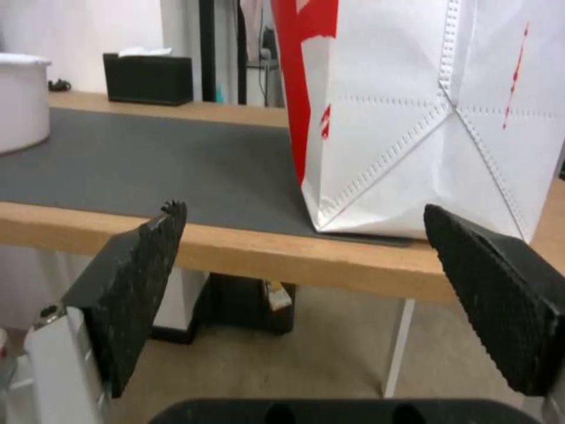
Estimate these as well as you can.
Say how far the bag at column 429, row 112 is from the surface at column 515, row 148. 8.4 centimetres.
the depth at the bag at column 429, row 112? 25.3 centimetres.
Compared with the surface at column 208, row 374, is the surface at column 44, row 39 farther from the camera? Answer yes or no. No.
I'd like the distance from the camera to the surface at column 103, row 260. 8.5 centimetres.
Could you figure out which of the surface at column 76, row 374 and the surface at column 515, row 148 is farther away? The surface at column 515, row 148.
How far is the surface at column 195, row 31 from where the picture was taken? 110.7 centimetres.
